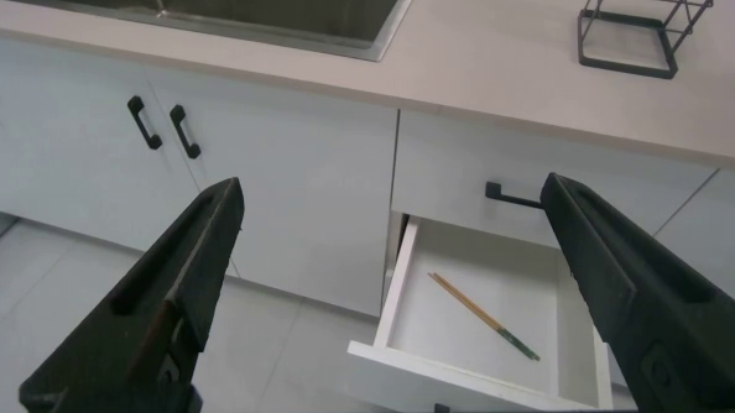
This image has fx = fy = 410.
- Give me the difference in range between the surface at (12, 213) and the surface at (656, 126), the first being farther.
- Approx. 657 mm
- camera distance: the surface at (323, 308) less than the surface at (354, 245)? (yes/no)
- No
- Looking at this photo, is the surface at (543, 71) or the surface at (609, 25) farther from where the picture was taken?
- The surface at (609, 25)
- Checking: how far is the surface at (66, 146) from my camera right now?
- Approx. 773 mm
